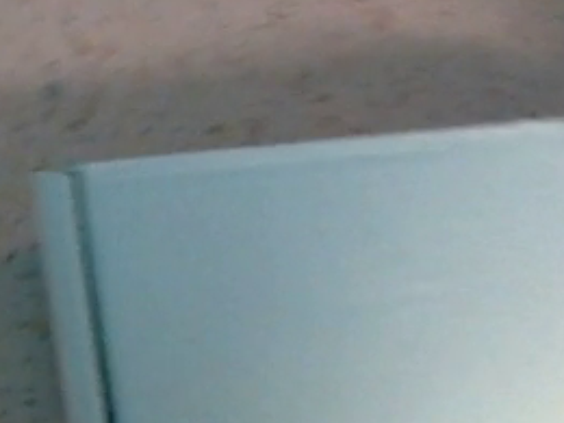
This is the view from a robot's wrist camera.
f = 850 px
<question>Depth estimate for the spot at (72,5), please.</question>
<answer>21.2 cm or so.</answer>
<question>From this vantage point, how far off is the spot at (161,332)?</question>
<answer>13.6 cm from the camera.</answer>
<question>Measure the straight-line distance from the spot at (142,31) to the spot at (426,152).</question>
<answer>I'd say 9.2 cm.</answer>
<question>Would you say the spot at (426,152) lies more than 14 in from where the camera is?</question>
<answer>No.</answer>
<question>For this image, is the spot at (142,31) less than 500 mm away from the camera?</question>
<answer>Yes.</answer>
